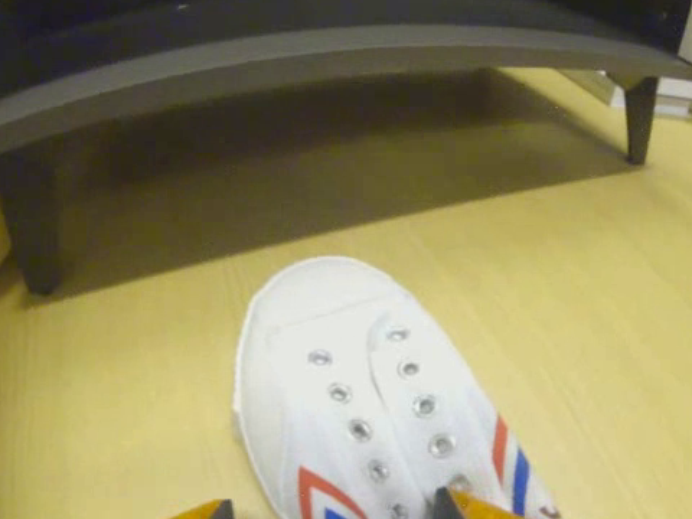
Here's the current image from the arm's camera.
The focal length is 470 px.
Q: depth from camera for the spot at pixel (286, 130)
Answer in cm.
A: It's roughly 34.8 centimetres from the lens.
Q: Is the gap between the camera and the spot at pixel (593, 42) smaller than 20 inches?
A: Yes.
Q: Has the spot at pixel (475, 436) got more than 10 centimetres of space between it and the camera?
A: Yes.
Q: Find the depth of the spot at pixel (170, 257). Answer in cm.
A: The depth is 24.8 centimetres.
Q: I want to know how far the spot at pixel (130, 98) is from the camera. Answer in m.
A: The depth is 0.165 metres.
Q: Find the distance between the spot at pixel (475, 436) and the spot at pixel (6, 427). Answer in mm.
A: Roughly 213 millimetres in a straight line.
